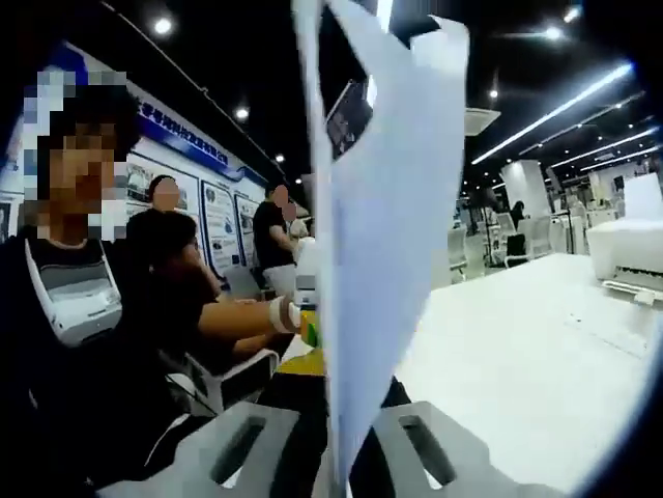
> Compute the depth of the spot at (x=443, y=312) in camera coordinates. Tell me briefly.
The spot at (x=443, y=312) sits about 491 mm away.
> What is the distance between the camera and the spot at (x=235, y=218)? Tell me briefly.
The spot at (x=235, y=218) sits about 2636 mm away.
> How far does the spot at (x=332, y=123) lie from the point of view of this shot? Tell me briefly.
The camera is 917 mm from the spot at (x=332, y=123).
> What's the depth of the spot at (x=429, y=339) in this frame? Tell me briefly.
Maybe 381 mm.
